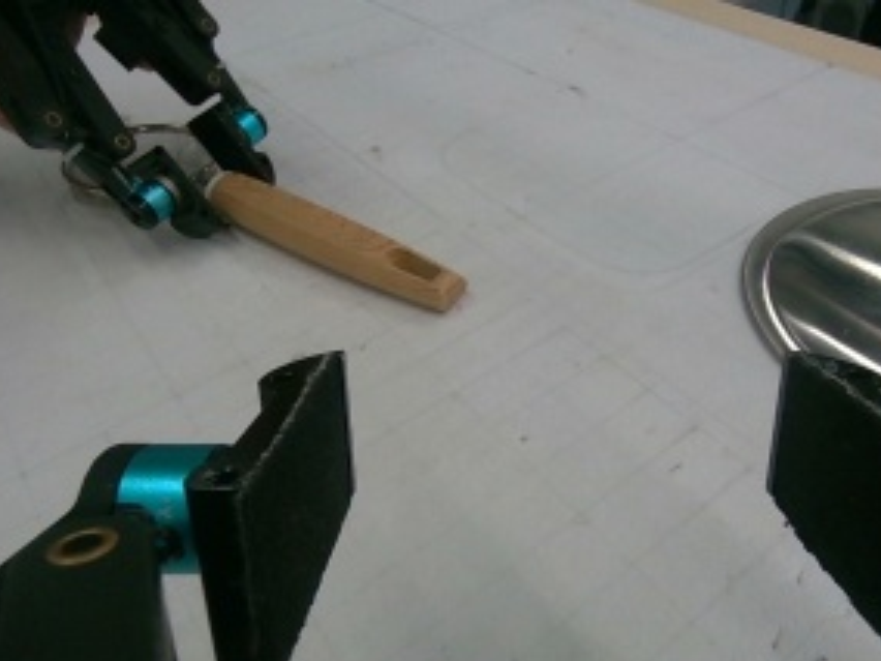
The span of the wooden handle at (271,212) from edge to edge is 0.02 m.
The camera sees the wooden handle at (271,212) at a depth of 0.27 m.
